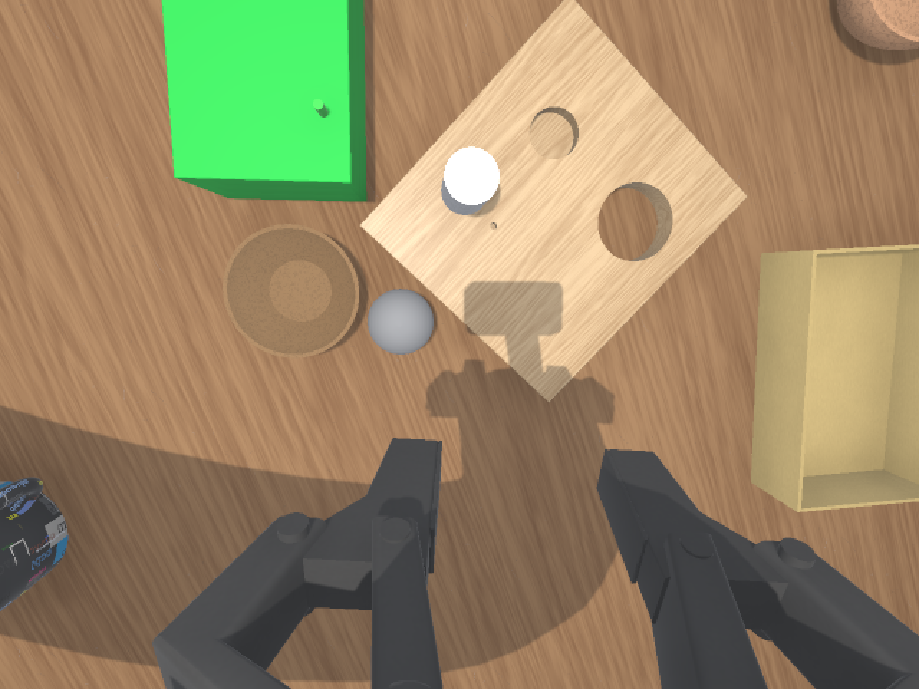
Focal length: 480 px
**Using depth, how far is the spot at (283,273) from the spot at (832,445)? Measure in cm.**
42.7

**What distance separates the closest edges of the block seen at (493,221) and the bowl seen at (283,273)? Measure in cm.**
1.9

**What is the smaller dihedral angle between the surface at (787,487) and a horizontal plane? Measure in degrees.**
90

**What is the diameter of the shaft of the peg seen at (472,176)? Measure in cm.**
3.0

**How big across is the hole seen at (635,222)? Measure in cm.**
5.1

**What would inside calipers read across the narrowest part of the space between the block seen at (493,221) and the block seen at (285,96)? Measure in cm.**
1.0

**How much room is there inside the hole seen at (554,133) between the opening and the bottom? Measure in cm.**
1.1

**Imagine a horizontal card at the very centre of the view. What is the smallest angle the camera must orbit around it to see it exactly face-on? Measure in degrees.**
10

